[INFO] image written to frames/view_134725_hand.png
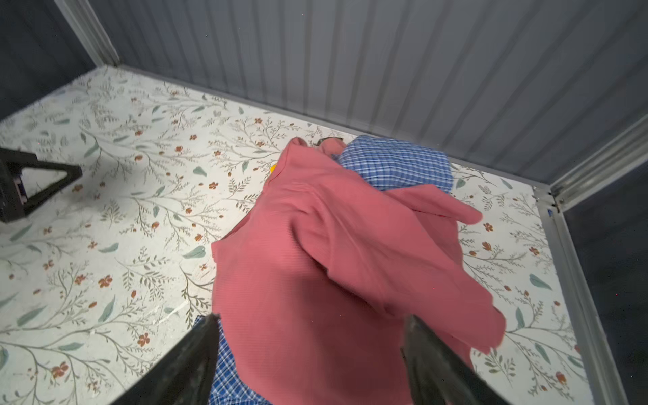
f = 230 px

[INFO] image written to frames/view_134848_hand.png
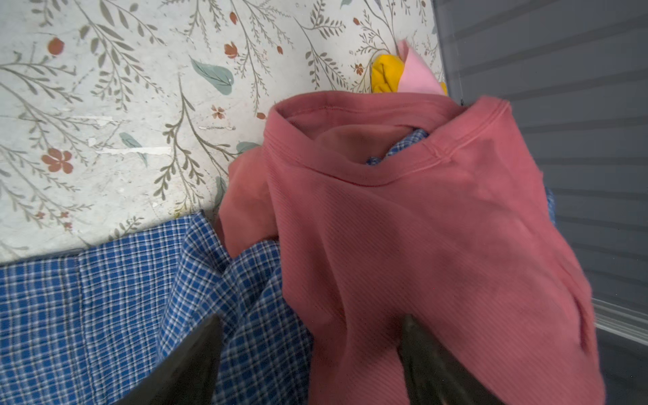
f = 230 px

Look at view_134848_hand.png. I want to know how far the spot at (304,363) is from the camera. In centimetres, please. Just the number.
12.0
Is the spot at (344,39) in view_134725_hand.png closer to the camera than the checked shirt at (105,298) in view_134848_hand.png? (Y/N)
N.
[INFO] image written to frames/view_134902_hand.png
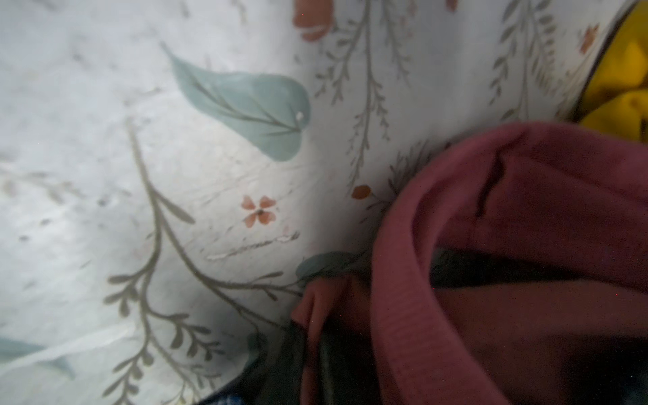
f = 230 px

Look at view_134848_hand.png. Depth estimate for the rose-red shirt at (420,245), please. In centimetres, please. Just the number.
10.7
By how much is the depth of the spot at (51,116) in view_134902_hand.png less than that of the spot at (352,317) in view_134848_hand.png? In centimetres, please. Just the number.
5.7
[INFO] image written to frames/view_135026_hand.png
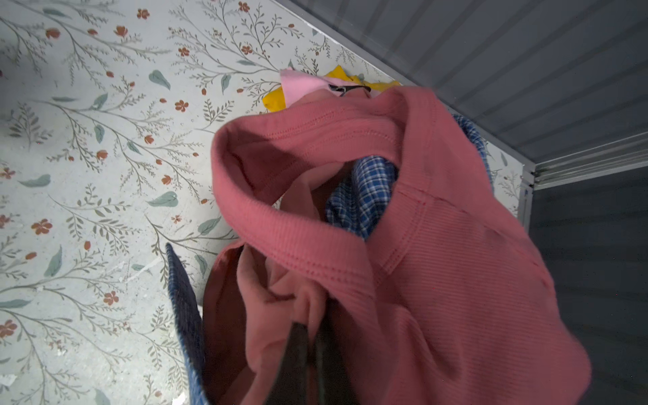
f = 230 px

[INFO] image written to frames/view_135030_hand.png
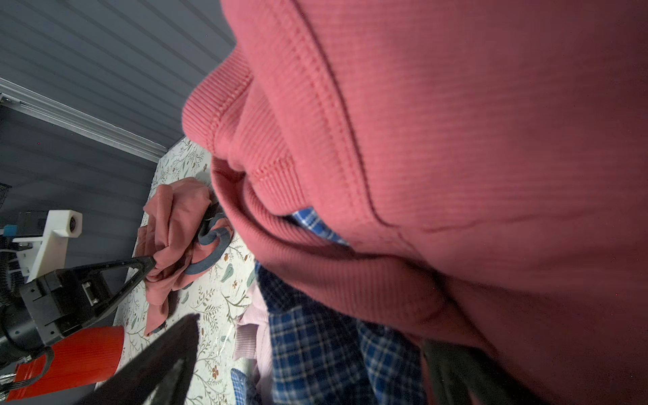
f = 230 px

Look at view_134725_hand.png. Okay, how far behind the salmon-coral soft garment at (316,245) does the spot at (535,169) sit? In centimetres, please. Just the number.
33.0
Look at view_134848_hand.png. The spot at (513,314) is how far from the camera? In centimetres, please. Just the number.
8.9
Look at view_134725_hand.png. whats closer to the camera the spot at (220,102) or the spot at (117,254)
spot at (117,254)
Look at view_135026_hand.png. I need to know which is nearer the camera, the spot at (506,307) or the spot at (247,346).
spot at (247,346)
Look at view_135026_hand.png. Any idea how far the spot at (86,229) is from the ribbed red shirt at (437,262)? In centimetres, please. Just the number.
35.5
